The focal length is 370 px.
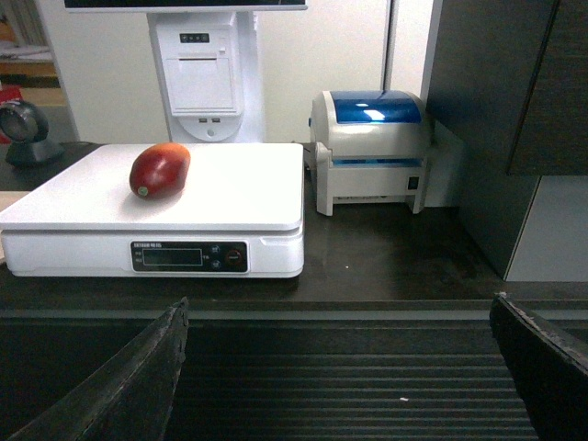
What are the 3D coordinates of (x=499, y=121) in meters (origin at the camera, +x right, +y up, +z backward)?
(0.182, 0.098, -0.340)

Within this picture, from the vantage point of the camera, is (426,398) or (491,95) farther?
(426,398)

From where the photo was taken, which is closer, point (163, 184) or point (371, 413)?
point (163, 184)

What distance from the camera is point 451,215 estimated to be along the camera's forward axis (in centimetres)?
59.4

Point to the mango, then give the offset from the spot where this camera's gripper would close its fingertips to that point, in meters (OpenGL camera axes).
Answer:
[158, 169], offset (-0.169, 0.089, -0.316)

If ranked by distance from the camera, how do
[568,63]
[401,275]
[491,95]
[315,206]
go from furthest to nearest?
[315,206]
[401,275]
[491,95]
[568,63]

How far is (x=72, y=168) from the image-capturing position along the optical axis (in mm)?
545

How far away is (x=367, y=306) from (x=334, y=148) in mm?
236

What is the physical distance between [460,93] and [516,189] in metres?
0.131

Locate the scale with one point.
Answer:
(241, 188)

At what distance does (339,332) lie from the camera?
0.443 metres

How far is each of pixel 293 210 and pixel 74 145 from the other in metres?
0.755

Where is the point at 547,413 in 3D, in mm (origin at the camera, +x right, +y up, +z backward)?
(52, -39, -79)

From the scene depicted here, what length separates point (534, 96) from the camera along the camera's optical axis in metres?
0.295

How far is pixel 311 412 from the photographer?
510 mm

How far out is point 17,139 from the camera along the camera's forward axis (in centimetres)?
78.5

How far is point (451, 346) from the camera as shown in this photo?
0.456m

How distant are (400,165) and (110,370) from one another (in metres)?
0.528

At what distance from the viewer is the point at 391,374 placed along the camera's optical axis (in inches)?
18.84
